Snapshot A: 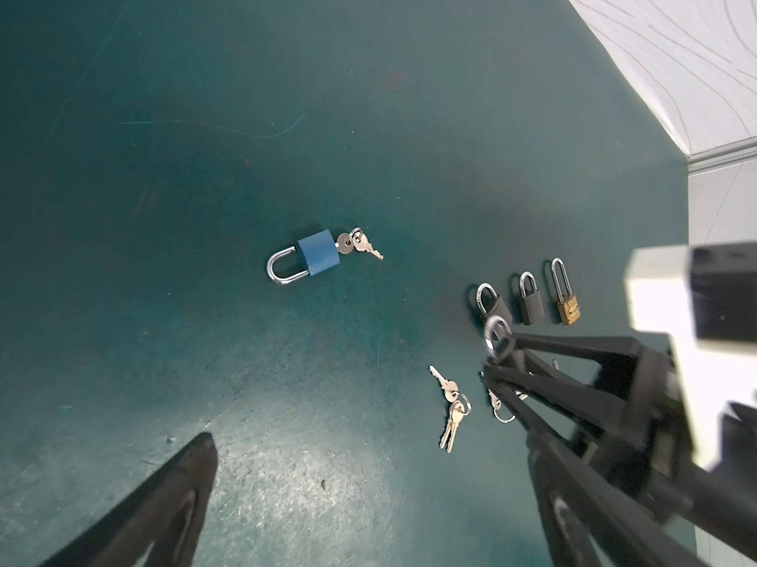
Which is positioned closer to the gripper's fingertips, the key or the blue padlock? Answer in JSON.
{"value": "blue padlock"}

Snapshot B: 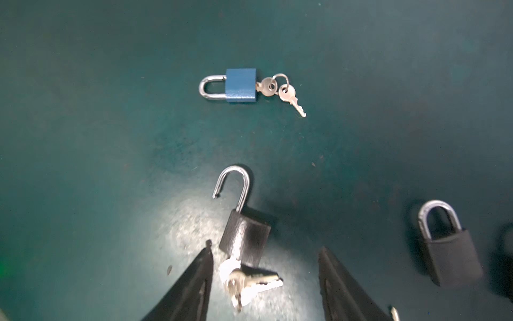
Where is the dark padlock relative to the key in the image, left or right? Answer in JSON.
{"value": "right"}

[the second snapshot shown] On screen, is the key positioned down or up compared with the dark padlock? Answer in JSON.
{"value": "up"}

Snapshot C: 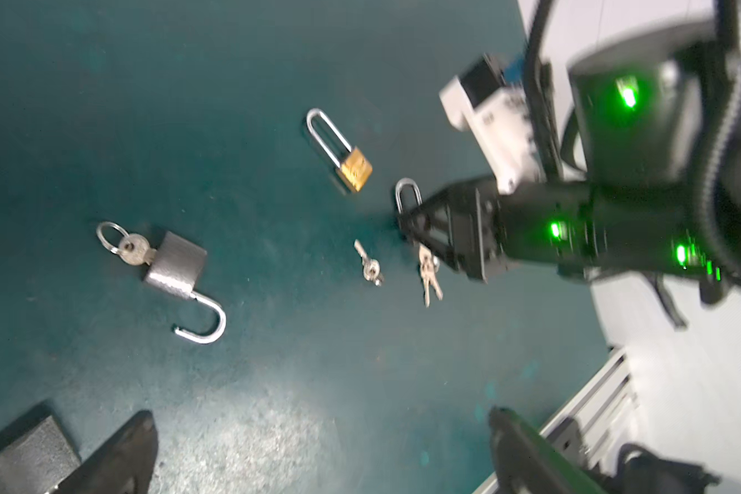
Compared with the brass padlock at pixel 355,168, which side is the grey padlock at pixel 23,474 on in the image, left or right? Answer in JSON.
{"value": "left"}

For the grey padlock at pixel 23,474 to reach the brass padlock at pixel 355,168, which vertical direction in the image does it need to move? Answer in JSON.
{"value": "up"}

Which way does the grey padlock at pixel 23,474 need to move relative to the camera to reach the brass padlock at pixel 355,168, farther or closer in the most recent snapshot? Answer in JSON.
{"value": "farther"}

